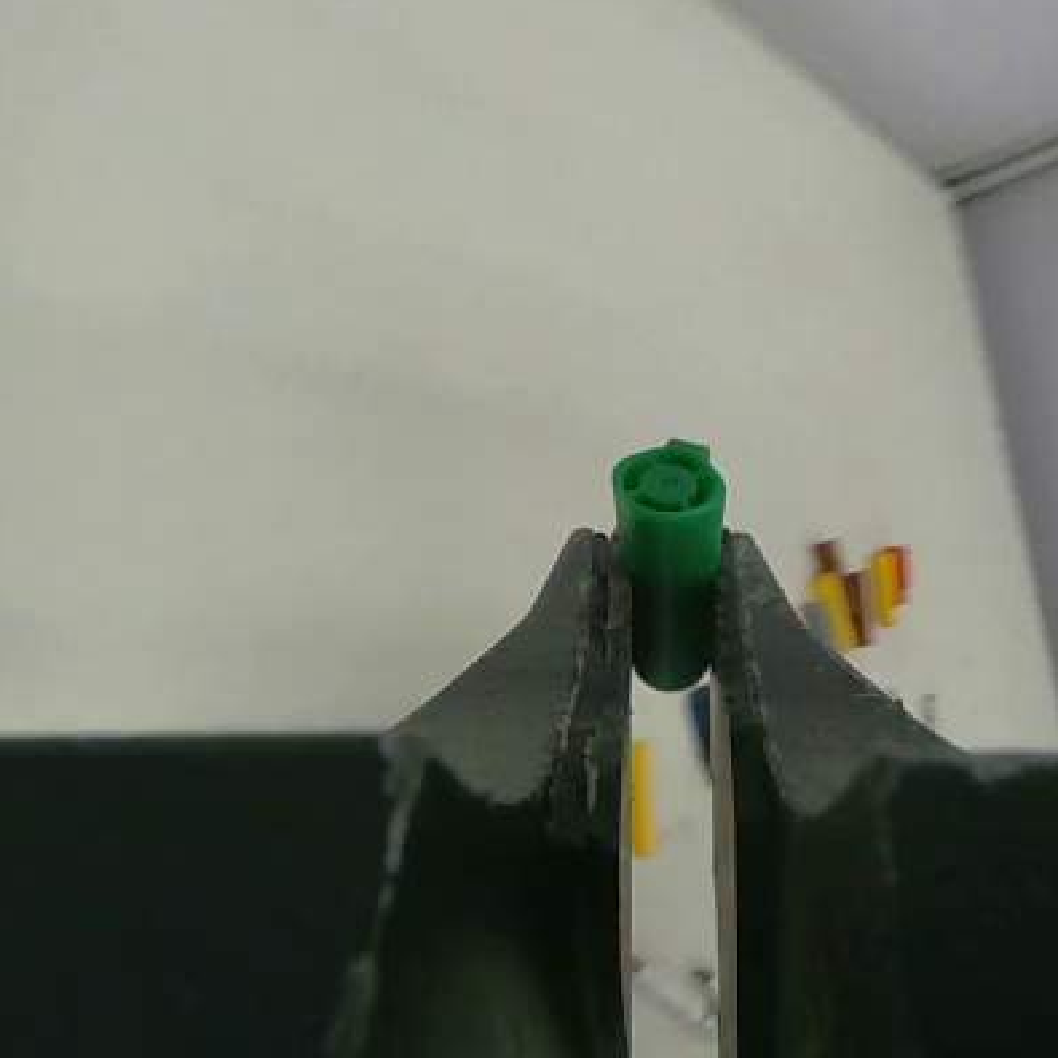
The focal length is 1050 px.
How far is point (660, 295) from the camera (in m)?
0.507
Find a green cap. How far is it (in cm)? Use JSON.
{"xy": [668, 488], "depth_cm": 12.3}
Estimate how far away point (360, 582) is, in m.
0.326
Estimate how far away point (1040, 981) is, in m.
0.029
